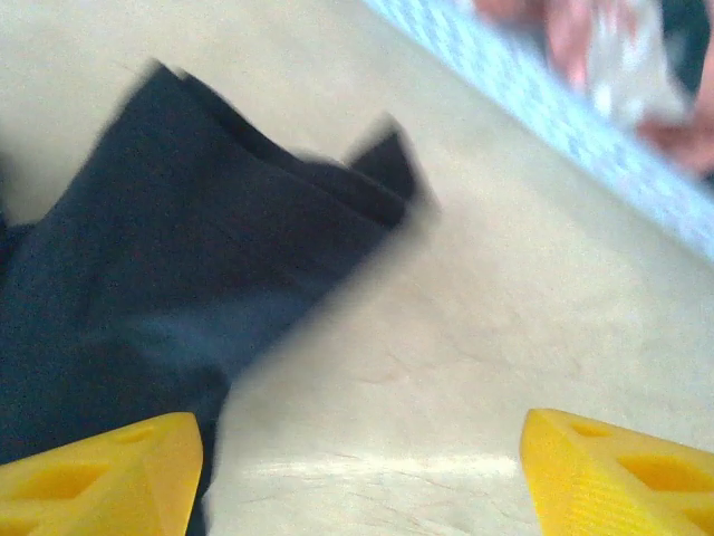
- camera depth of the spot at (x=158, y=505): 7.6cm
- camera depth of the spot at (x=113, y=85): 28.3cm
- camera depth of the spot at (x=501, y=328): 24.7cm
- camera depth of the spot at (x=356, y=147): 25.4cm
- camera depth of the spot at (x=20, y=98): 29.9cm
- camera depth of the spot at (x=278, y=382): 27.8cm
